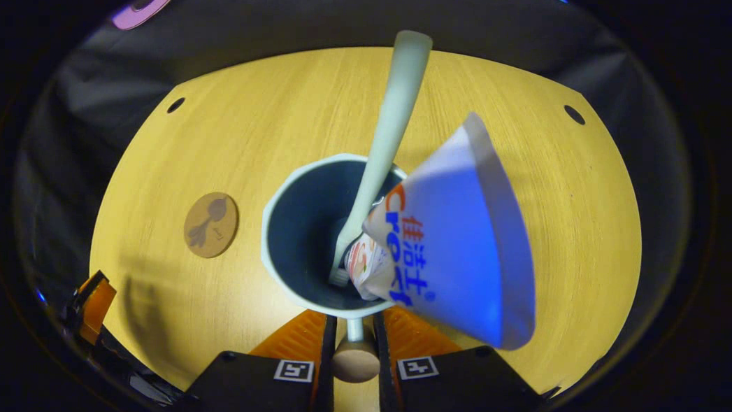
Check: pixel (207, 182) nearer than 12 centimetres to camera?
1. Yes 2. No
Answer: 2.
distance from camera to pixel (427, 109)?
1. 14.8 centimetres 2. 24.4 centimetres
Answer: 2.
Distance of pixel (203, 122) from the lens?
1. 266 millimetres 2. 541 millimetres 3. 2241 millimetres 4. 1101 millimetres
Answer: 1.
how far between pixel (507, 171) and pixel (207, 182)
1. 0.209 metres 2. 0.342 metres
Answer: 2.
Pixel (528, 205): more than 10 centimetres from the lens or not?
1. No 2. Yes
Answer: 2.
